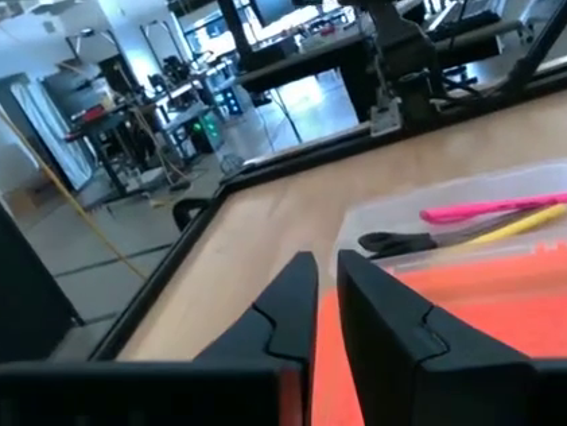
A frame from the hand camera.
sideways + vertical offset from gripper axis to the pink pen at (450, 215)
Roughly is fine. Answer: 16 cm right, 12 cm down.
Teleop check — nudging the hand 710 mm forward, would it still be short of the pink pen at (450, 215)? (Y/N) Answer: N.
